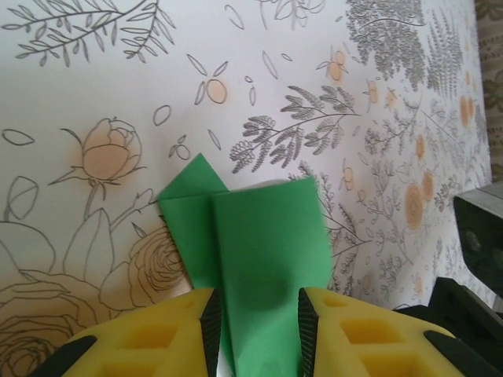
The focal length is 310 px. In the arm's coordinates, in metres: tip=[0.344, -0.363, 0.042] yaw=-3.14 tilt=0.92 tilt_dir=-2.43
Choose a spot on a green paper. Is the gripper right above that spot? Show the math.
Green paper: pixel (273, 239)
Going straight down, the gripper lands at: (222, 291)
Error right in the picture ~ 0.011 m
Error up in the picture ~ 0.017 m
Picture right, in the arm's axes = (cos(yaw), sin(yaw)) = (cos(-3.14), sin(-3.14)) = (-1.000, -0.002)
Picture up, in the arm's axes = (-sin(yaw), cos(yaw)) = (0.002, -1.000)
Move = error right * picture right + error up * picture up = 0.011 * (-1.000, -0.002) + 0.017 * (0.002, -1.000) = (-0.011, -0.017) m
New position = tip + move = (0.344, -0.363) + (-0.011, -0.017) = (0.333, -0.380) m
Length of the move = sqrt((-0.011)**2 + (-0.017)**2) = 0.02025 m
Lined up (within 0.02 m)? 0.02025 >= 0.02, so no
